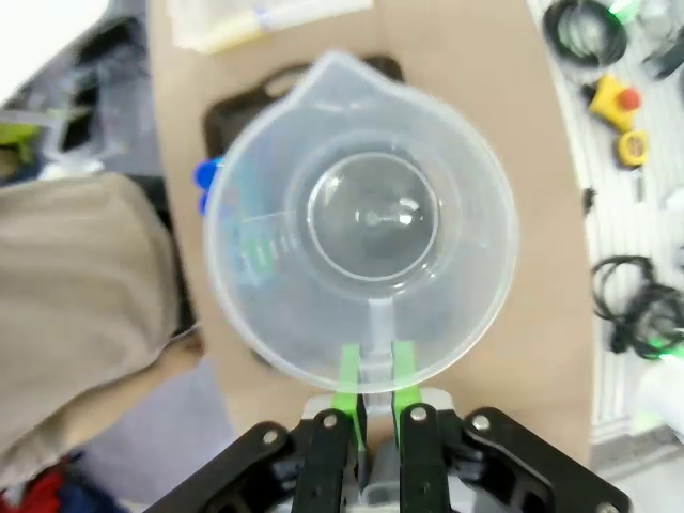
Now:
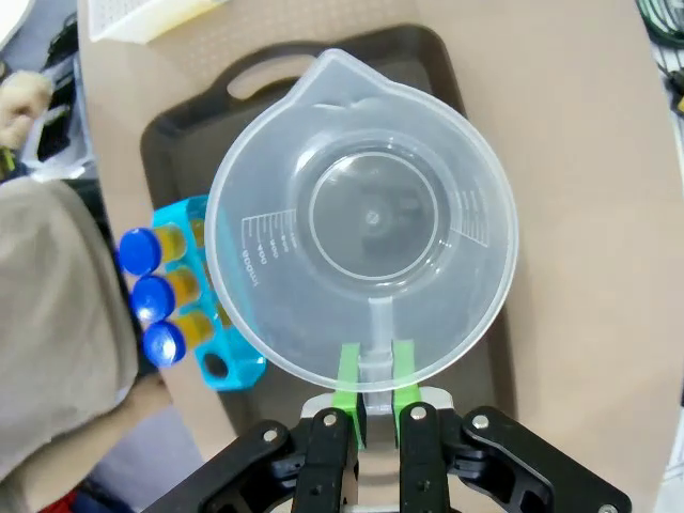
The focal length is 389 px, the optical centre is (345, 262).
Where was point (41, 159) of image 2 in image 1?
[62, 151]
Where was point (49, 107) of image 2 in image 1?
[73, 105]
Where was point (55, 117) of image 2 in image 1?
[81, 114]
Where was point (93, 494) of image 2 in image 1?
[79, 483]
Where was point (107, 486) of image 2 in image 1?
[94, 477]
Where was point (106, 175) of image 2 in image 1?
[170, 144]
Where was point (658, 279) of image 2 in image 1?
[559, 221]
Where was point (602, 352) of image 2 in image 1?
[519, 273]
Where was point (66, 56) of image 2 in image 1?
[97, 63]
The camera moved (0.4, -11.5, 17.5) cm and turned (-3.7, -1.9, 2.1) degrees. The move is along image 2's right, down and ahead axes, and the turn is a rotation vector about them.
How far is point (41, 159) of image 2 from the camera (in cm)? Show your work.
Match in image 1: (62, 151)
Lens distortion: too large to triangulate
Depth by eye ≈ 112.8 cm
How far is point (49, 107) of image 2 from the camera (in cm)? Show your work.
Match in image 1: (73, 105)
Lens distortion: too large to triangulate
Depth by eye ≈ 118.0 cm
